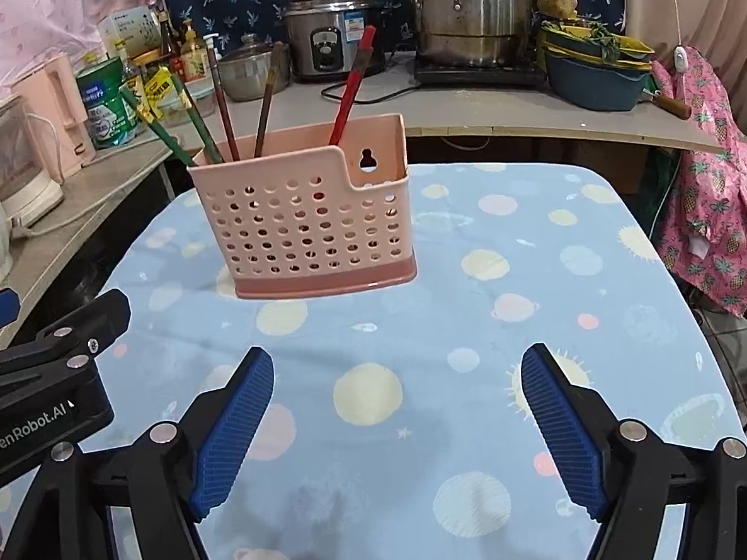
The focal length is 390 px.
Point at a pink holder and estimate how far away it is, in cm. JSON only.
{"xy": [312, 217], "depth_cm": 32.0}
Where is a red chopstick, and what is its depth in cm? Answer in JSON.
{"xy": [364, 49], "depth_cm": 28.6}
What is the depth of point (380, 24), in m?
0.84
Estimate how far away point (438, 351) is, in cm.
30.8
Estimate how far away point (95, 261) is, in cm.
56.0
